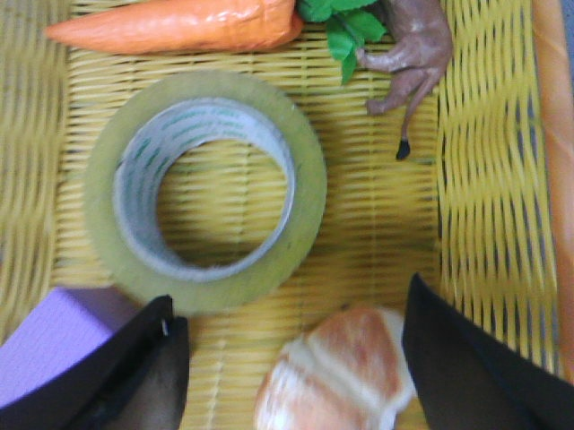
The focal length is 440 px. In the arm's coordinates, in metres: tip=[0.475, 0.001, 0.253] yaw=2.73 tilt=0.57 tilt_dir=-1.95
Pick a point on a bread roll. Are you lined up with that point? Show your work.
Bread roll: at (337, 371)
Spot straight below the gripper: (300, 312)
Offset right in the picture ≈ 0.016 m
Offset up in the picture ≈ -0.021 m
Picture right, in the arm's axes = (cos(yaw), sin(yaw)) = (cos(2.73), sin(2.73)) = (-0.916, 0.400)
Picture up, in the arm's axes = (-sin(yaw), cos(yaw)) = (-0.400, -0.916)
Move = offset right * picture right + offset up * picture up = 0.016 * (-0.916, 0.400) + (-0.021) * (-0.400, -0.916) = (-0.006, 0.026) m
Goal = tip + move = (0.475, 0.001) + (-0.006, 0.026) = (0.469, 0.027) m
Distance to move = sqrt((-0.006)^2 + 0.026^2) = 0.027 m
Lined up (within 0.02 m)? 0.027 >= 0.02, so no
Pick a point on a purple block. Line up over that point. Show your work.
Purple block: at (49, 344)
Spot straight below the gripper: (300, 312)
Offset right in the picture ≈ -0.097 m
Offset up in the picture ≈ -0.007 m
Picture right, in the arm's axes = (cos(yaw), sin(yaw)) = (cos(2.73), sin(2.73)) = (-0.916, 0.400)
Picture up, in the arm's axes = (-sin(yaw), cos(yaw)) = (-0.400, -0.916)
Move = offset right * picture right + offset up * picture up = -0.097 * (-0.916, 0.400) + (-0.007) * (-0.400, -0.916) = (0.092, -0.032) m
Goal = tip + move = (0.475, 0.001) + (0.092, -0.032) = (0.567, -0.031) m
Distance to move = sqrt(0.092^2 + (-0.032)^2) = 0.097 m
Already lined up (within 0.02 m)? 0.097 >= 0.02, so no
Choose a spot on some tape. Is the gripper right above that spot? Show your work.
Tape: at (204, 187)
Spot straight below the gripper: (300, 312)
Offset right in the picture ≈ -0.053 m
Offset up in the picture ≈ 0.071 m
Picture right, in the arm's axes = (cos(yaw), sin(yaw)) = (cos(2.73), sin(2.73)) = (-0.916, 0.400)
Picture up, in the arm's axes = (-sin(yaw), cos(yaw)) = (-0.400, -0.916)
Move = offset right * picture right + offset up * picture up = -0.053 * (-0.916, 0.400) + 0.071 * (-0.400, -0.916) = (0.020, -0.086) m
Goal = tip + move = (0.475, 0.001) + (0.020, -0.086) = (0.495, -0.085) m
Distance to move = sqrt(0.020^2 + (-0.086)^2) = 0.088 m
Lined up (within 0.02 m)? 0.088 >= 0.02, so no
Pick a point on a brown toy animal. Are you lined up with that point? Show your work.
Brown toy animal: at (413, 55)
Spot straight below the gripper: (300, 312)
Offset right in the picture ≈ 0.065 m
Offset up in the picture ≈ 0.134 m
Picture right, in the arm's axes = (cos(yaw), sin(yaw)) = (cos(2.73), sin(2.73)) = (-0.916, 0.400)
Picture up, in the arm's axes = (-sin(yaw), cos(yaw)) = (-0.400, -0.916)
Move = offset right * picture right + offset up * picture up = 0.065 * (-0.916, 0.400) + 0.134 * (-0.400, -0.916) = (-0.113, -0.097) m
Goal = tip + move = (0.475, 0.001) + (-0.113, -0.097) = (0.362, -0.096) m
Distance to move = sqrt((-0.113)^2 + (-0.097)^2) = 0.149 m
Lined up (within 0.02 m)? 0.149 >= 0.02, so no
